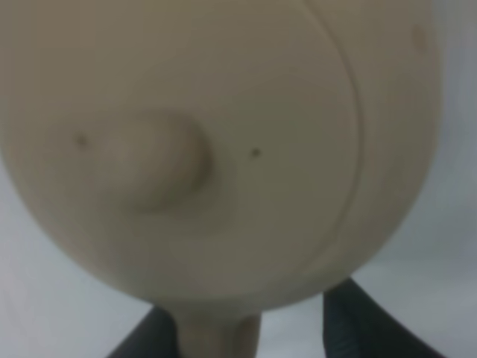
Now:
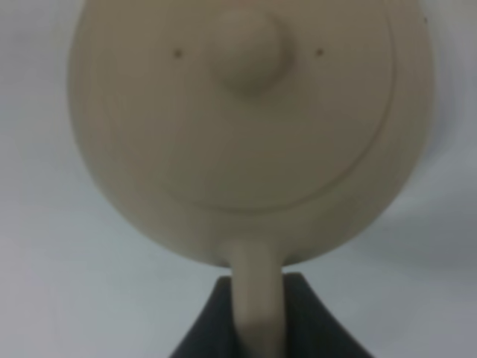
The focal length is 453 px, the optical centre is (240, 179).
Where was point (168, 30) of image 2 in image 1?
out of view
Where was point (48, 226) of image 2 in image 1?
out of view
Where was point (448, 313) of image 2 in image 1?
[442, 294]
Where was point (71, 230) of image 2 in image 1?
[21, 209]
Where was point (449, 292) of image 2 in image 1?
[445, 274]
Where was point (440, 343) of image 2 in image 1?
[430, 321]
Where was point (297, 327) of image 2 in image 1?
on the gripper
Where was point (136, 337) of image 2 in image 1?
[106, 317]
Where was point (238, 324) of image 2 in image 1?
on the gripper
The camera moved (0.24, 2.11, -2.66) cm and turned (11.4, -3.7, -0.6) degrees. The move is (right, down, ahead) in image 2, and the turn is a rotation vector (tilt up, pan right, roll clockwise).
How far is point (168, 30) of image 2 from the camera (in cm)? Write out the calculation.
Match in image 1: out of view, so can't triangulate
Depth by eye ≈ 14.2 cm
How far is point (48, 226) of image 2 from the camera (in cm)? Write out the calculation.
Match in image 1: out of view, so can't triangulate
Depth by eye ≈ 18.8 cm
